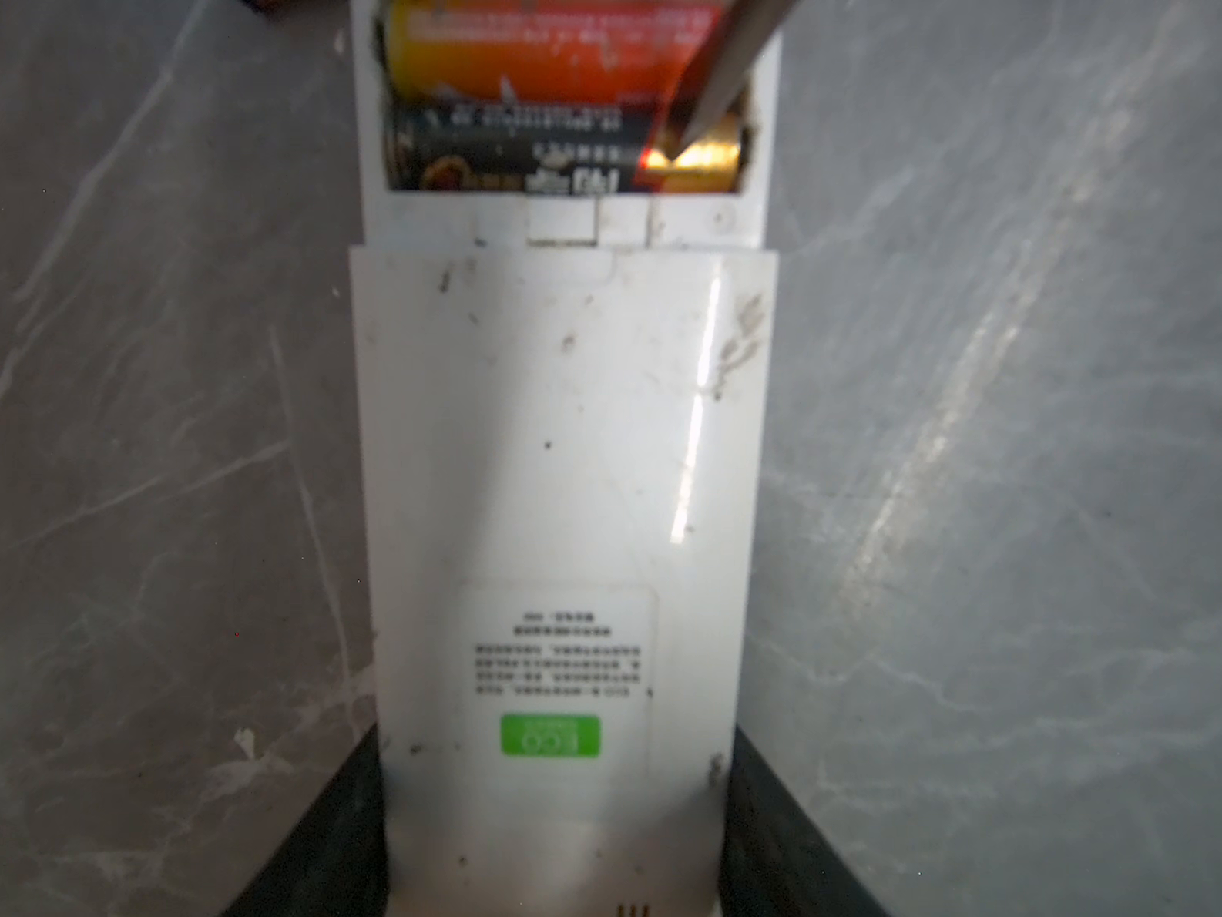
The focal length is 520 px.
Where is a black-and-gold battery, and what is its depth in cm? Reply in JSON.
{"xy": [468, 146], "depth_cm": 6.5}
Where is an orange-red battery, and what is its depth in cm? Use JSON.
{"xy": [596, 52], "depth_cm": 6.2}
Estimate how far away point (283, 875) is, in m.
0.062
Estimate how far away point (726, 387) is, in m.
0.067
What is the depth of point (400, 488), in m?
0.072
